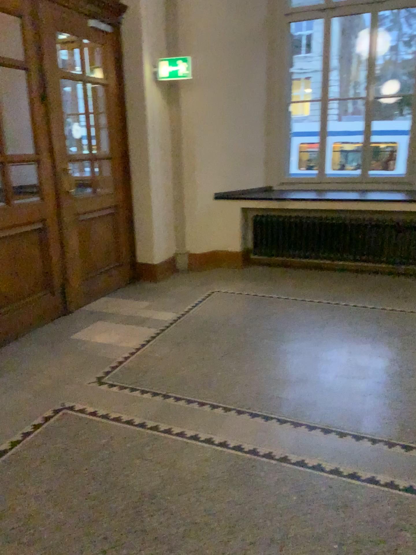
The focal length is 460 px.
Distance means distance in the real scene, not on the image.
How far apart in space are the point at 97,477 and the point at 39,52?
3238mm

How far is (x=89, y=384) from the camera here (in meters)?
2.97

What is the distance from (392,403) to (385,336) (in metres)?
1.03

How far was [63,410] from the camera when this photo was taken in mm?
2664

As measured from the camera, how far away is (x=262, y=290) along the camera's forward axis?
4.77m

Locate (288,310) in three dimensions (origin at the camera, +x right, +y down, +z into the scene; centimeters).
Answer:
(75, 36, 423)

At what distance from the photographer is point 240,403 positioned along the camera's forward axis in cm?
272

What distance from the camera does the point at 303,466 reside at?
217cm

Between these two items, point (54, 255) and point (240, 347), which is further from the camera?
point (54, 255)

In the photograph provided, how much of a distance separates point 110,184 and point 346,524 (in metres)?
3.86

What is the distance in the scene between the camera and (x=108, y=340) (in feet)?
11.9

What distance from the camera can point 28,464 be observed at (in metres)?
2.22

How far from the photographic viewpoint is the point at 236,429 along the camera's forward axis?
8.10 ft

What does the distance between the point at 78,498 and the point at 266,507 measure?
815 millimetres

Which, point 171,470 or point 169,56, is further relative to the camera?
point 169,56

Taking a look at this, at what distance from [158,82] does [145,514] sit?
4.32m

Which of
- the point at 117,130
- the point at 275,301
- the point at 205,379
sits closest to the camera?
the point at 205,379

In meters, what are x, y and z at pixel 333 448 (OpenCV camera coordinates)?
(0.63, 0.89, 2.29)

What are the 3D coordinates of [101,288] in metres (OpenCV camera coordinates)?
(-1.10, 0.18, 4.78)

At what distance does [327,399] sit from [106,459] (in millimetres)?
1322

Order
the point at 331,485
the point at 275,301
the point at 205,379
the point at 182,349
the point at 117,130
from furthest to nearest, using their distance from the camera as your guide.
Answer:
the point at 117,130
the point at 275,301
the point at 182,349
the point at 205,379
the point at 331,485

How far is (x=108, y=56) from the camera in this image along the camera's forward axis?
4.52m

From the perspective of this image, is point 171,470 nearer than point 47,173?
Yes
